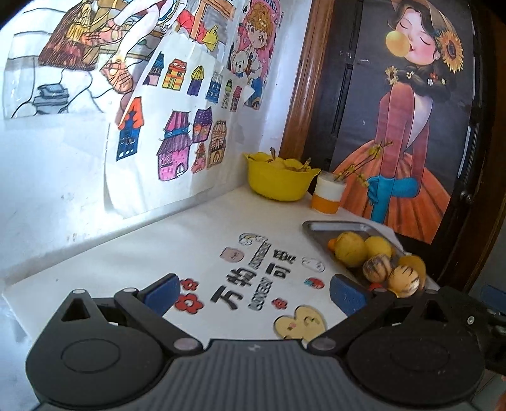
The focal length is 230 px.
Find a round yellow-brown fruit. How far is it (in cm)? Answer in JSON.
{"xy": [376, 268], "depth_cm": 31.8}
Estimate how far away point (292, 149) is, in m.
0.715
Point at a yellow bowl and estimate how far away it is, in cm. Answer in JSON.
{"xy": [278, 184], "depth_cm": 57.2}
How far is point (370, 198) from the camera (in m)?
0.888
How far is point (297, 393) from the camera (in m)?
0.039
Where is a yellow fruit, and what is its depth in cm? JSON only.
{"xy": [350, 250], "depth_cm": 34.3}
